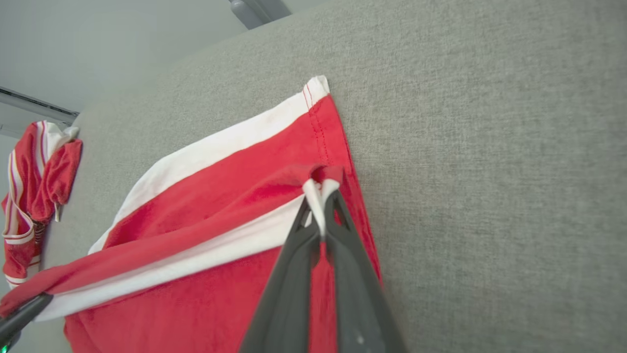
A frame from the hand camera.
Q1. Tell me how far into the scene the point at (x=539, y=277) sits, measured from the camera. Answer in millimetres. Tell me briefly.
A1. Around 96 mm.

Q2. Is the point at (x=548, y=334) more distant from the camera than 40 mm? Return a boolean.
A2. true

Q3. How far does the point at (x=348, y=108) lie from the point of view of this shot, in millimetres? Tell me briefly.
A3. Roughly 159 mm.

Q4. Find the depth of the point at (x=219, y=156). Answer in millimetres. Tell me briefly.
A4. Looks like 190 mm.

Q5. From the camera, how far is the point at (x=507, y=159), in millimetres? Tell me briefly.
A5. Estimated at 113 mm.

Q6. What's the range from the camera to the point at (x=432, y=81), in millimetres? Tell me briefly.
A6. Its depth is about 140 mm.

